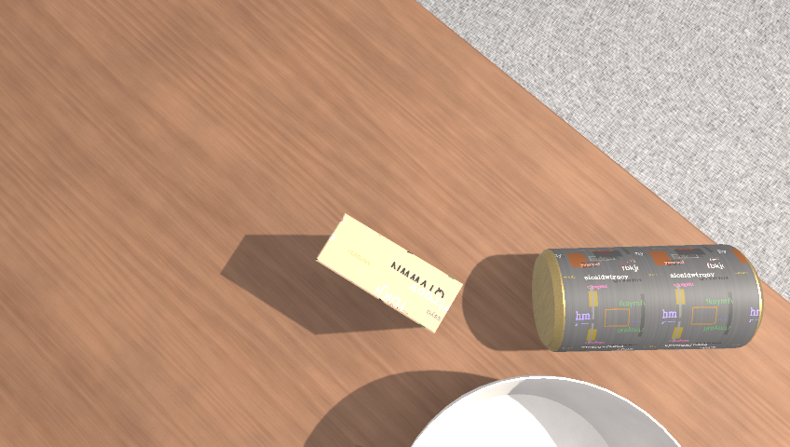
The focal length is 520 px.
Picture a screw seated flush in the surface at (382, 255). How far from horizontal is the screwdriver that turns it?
90°.
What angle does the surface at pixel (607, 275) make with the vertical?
66°.
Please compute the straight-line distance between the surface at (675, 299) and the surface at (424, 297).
15.0 centimetres.
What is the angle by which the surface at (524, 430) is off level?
0°.
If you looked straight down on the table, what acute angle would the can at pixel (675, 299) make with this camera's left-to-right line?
1°.
